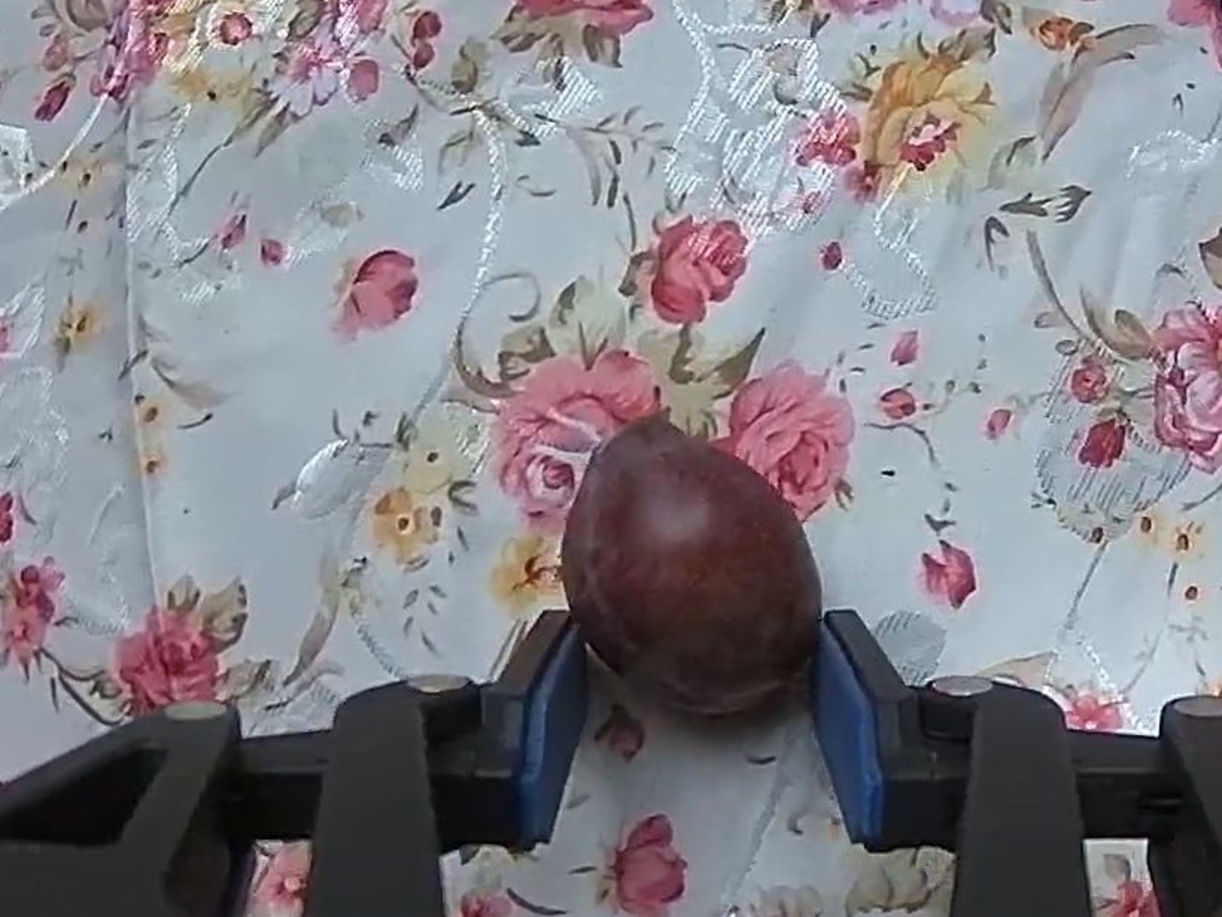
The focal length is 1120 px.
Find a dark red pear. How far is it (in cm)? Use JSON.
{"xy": [686, 568], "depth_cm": 13.9}
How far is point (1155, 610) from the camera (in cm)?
16.4
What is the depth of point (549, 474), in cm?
16.8
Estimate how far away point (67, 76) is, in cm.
18.1
